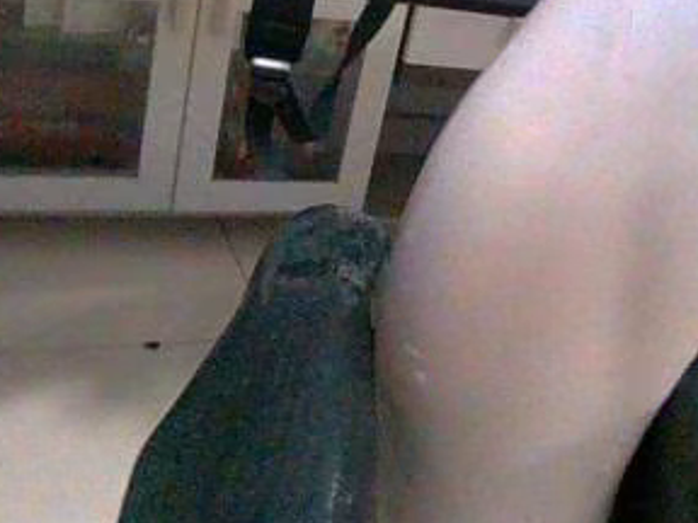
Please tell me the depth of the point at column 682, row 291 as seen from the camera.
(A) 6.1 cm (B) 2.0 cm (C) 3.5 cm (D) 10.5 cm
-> (A) 6.1 cm
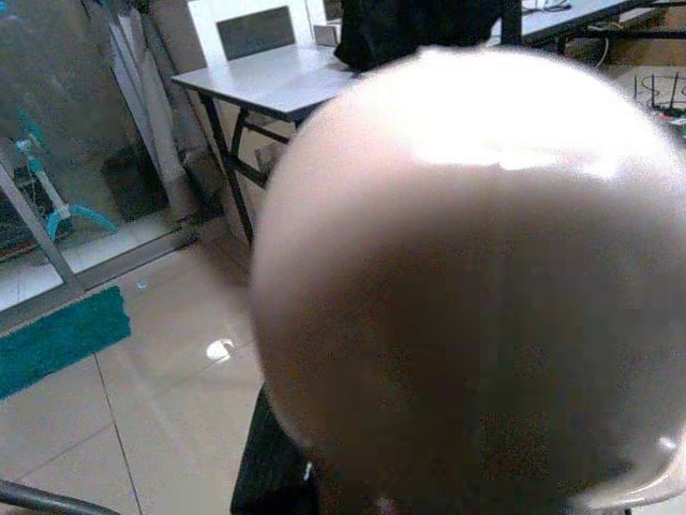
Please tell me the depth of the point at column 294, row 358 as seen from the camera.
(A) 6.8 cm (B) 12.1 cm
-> (A) 6.8 cm
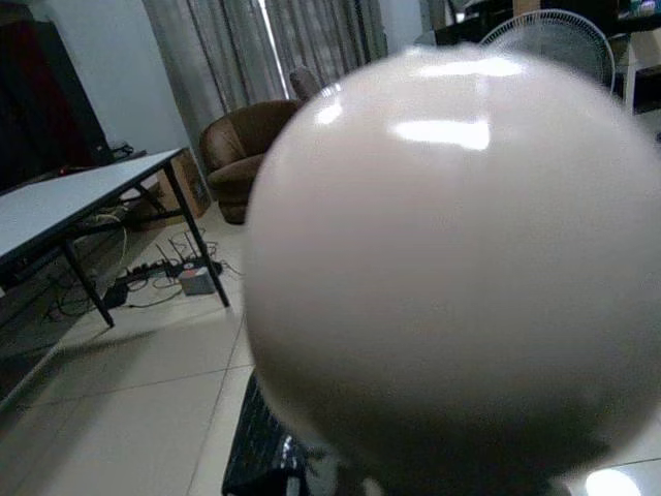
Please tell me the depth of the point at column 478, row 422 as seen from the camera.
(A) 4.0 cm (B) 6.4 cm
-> (B) 6.4 cm
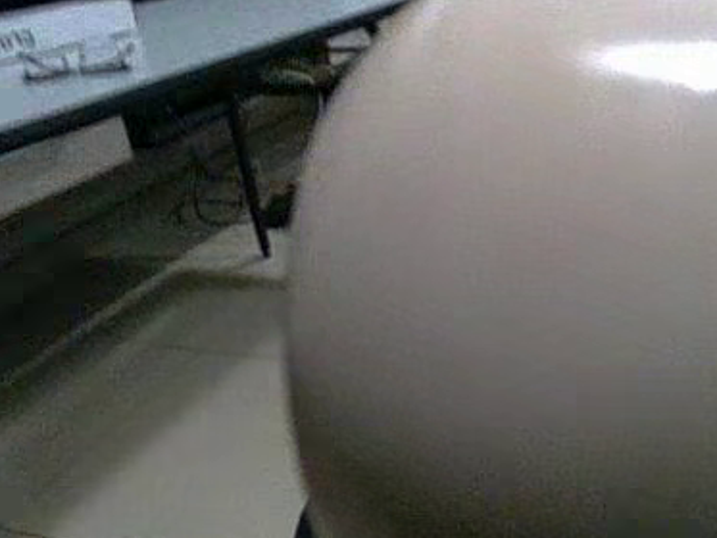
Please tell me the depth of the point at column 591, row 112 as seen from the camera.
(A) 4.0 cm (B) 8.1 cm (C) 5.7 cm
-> (C) 5.7 cm
